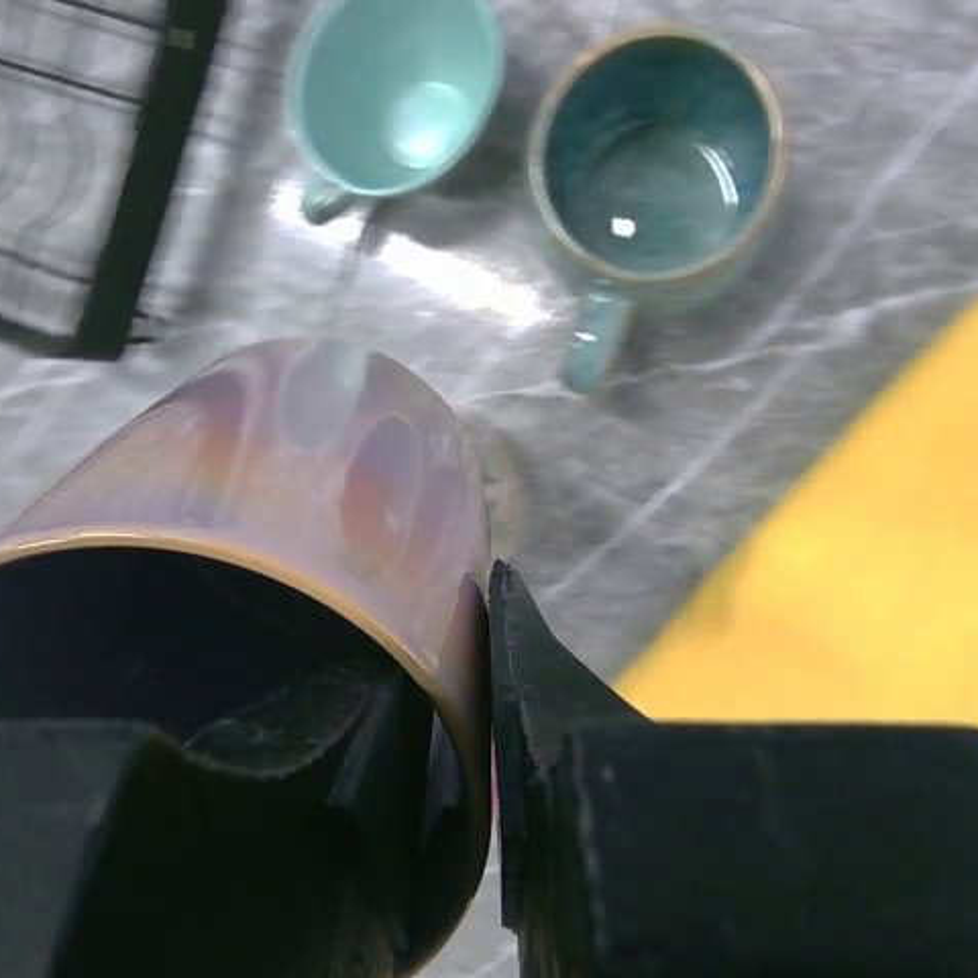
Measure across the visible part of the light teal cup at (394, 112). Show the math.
Actual span ≈ 8.6 cm
Edge pixels: (288, 112), (490, 112)
Span in the image = 490 - 288 = 202 px
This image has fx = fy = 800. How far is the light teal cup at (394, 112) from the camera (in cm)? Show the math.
Distance = focal length × actual span / span in the image = 800 × 8.6 / 202 = 34.1 cm
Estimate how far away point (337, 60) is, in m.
0.346
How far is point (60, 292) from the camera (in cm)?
43.0
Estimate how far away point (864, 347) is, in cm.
36.3
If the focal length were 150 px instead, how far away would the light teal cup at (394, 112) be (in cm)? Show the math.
Distance = focal length × actual span / span in the image = 150 × 8.6 / 202 = 6.4 cm
